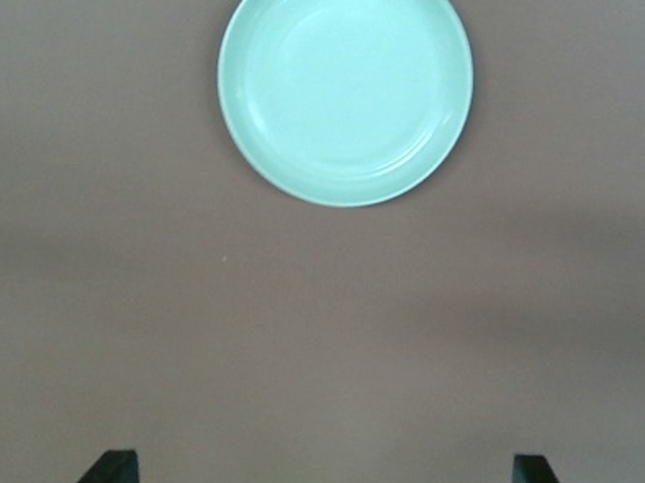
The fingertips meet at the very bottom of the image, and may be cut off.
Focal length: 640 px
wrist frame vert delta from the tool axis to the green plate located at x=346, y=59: up by 16.2 centimeters
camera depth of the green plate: 51.1 centimeters
